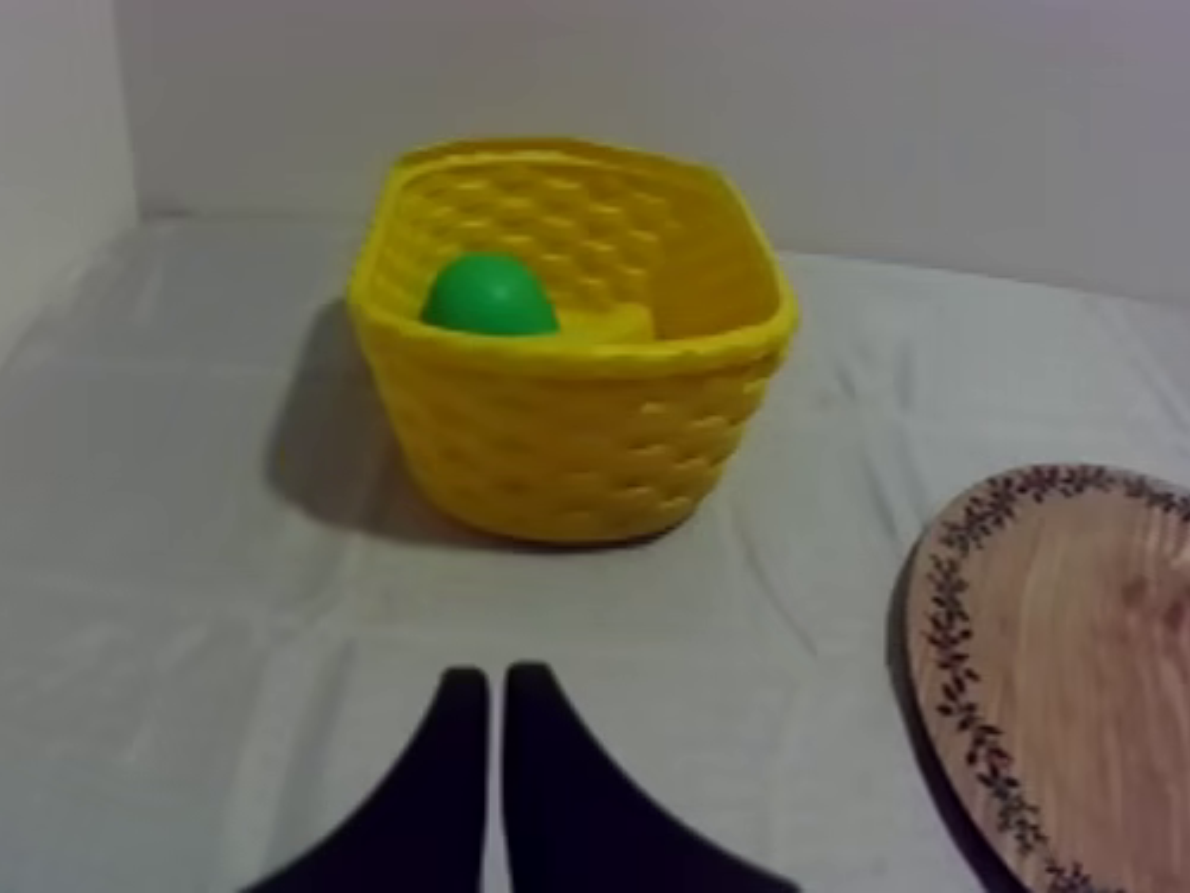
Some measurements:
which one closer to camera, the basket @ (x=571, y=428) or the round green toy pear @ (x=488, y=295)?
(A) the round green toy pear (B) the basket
B
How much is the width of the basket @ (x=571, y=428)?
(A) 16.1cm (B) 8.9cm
A
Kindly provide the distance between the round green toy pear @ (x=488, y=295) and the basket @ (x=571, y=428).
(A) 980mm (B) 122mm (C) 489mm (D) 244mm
B
